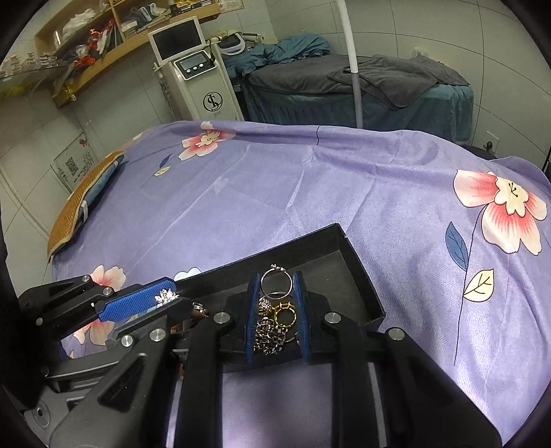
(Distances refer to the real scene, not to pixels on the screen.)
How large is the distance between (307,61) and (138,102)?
1.381 m

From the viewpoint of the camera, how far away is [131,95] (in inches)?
47.94

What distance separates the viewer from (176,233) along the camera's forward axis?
305 mm

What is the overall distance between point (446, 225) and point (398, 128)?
55.6 centimetres

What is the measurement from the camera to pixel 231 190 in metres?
0.334

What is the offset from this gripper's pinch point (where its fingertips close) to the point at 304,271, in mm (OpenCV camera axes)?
(29, 12, 80)

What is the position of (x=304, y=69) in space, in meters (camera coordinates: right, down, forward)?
(0.160, -0.819, 0.910)

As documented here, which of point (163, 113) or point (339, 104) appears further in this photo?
point (163, 113)

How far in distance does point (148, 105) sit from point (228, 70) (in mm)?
737

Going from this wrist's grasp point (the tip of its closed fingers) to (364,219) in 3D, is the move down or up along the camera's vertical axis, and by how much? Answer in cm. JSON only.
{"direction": "up", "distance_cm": 4.1}

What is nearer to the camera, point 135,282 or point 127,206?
point 135,282

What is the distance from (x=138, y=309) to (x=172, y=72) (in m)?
1.373

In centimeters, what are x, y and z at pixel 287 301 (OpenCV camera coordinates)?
(1.2, 7.3, 19.0)

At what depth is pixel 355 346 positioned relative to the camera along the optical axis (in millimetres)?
61

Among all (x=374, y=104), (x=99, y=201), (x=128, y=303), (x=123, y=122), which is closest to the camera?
(x=128, y=303)

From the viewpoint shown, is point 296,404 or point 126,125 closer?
point 296,404

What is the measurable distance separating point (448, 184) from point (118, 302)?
0.336 metres

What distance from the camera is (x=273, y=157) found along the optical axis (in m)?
0.353

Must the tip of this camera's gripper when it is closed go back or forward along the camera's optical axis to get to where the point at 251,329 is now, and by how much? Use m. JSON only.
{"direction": "back", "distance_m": 0.052}

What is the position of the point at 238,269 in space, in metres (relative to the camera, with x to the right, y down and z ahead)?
(-0.035, 0.044, 0.197)

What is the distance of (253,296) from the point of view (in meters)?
0.097

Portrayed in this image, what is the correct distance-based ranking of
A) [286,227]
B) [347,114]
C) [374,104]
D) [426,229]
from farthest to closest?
[347,114] > [374,104] > [286,227] > [426,229]

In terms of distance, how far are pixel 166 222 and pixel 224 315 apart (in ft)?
0.986

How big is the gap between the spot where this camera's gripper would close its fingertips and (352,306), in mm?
87

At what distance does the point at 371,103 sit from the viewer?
57.3cm

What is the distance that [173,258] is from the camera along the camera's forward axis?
0.274 metres

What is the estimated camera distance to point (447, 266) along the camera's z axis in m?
0.151
